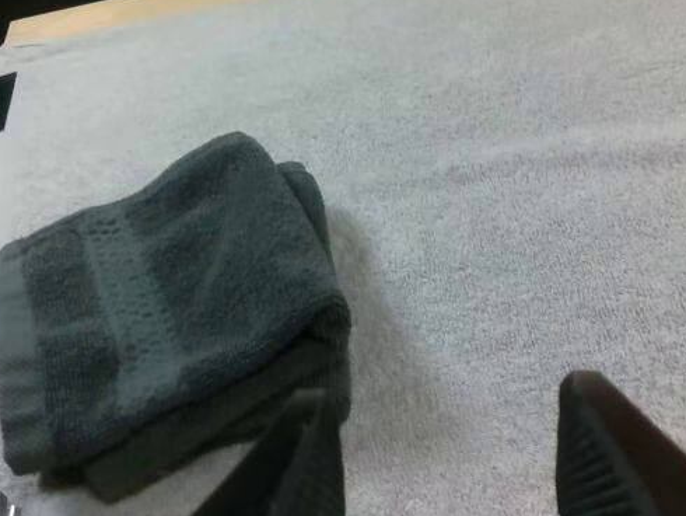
i need the depth for the point at (669, 132)
In centimetres, please. Return JSON.
Answer:
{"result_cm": 43.1}
Which is the closer of the two, the point at (639, 38) or the point at (65, 352)? Return JSON.
Answer:
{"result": "point at (65, 352)"}
Find the distance between the point at (336, 227) and the camera. In centimetres, please. Return JSON.
Answer:
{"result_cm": 44.6}
